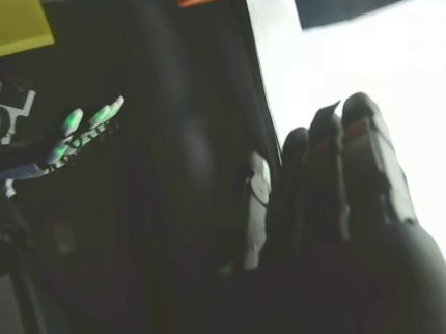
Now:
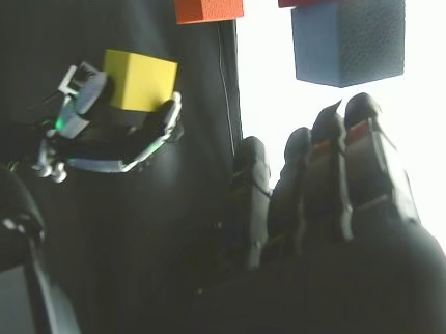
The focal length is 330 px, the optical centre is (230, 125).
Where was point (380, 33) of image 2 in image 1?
out of view
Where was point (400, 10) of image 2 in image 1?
out of view
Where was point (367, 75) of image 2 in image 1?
out of view
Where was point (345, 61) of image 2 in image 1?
out of view
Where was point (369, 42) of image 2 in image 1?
out of view
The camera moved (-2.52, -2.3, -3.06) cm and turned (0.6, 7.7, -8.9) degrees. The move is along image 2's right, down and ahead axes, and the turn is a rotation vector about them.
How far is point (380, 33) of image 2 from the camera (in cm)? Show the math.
Same point in image 1: out of view, so can't triangulate
Estimated depth ≈ 22.2 cm
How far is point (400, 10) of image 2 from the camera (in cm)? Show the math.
Same point in image 1: out of view, so can't triangulate
Estimated depth ≈ 22.3 cm
